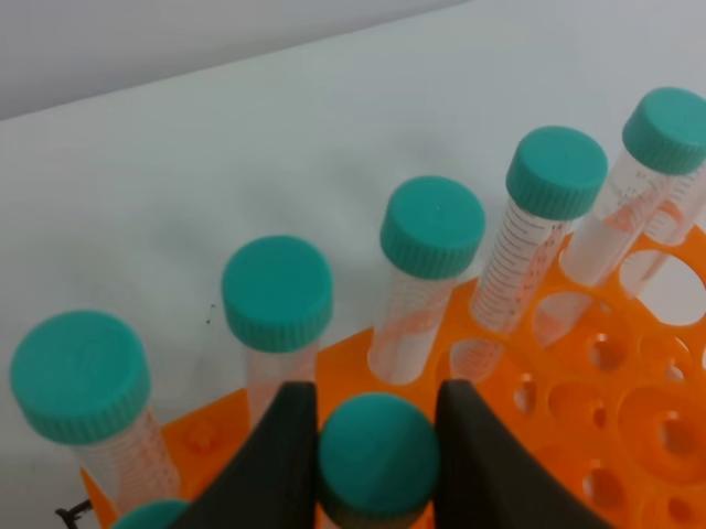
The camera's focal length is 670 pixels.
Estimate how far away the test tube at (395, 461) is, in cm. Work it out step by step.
Actual size ≈ 1.9 cm
Edges: (318, 461), (438, 461)
Size in the image = 438 − 318 = 120 px
Distance = focal length × actual size / size in the image = 670 × 1.9 / 120 = 10.6 cm
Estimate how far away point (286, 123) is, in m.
0.366
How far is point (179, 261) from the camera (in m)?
0.304
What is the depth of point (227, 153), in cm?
34.5
